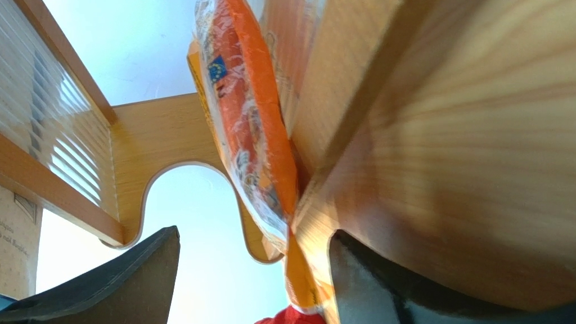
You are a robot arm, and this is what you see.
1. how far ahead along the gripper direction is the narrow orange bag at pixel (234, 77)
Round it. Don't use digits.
five centimetres
